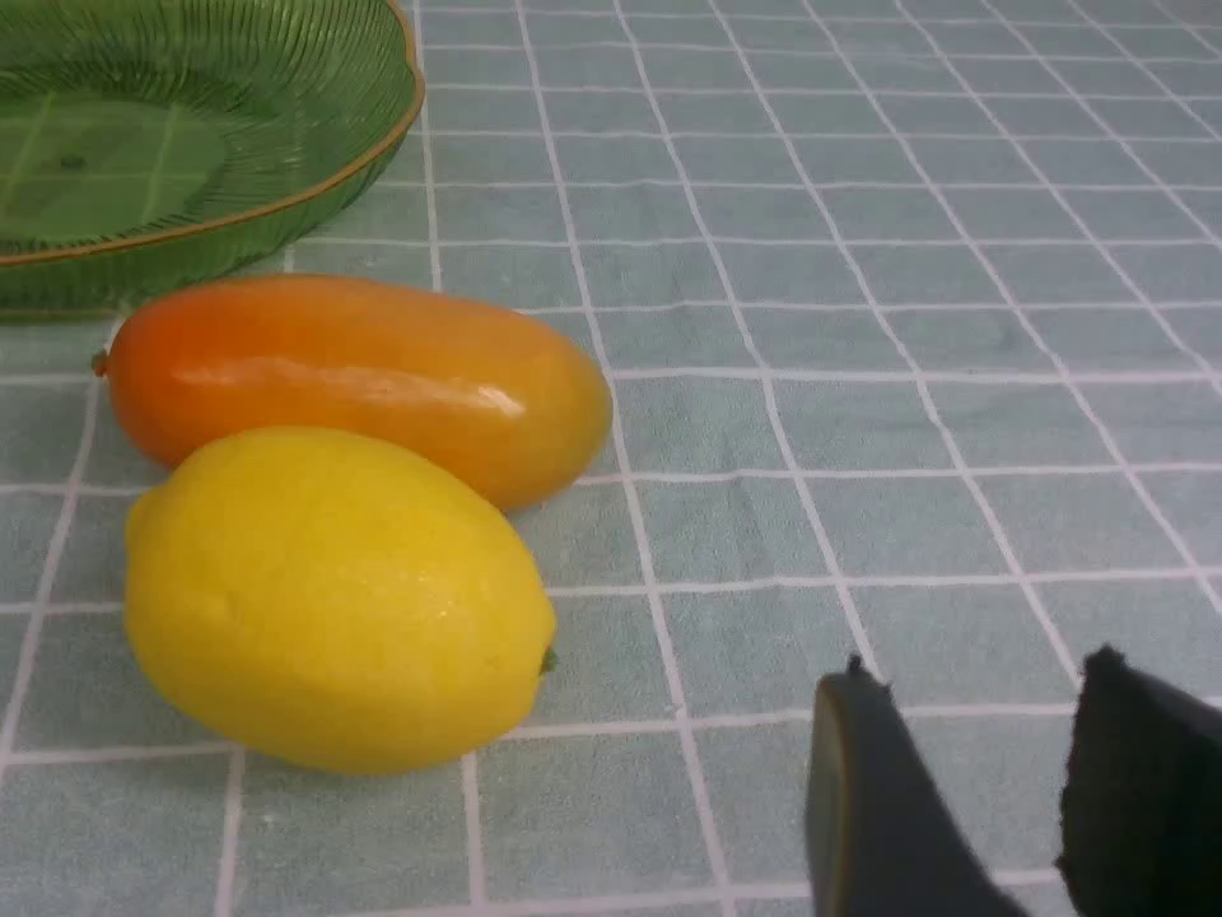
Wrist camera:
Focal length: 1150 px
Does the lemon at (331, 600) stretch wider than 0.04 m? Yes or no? Yes
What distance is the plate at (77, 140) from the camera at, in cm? ~42.1 cm
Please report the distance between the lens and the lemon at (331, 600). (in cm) ~20.3 cm
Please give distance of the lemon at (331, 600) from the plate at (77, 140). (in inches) ~11.5 in
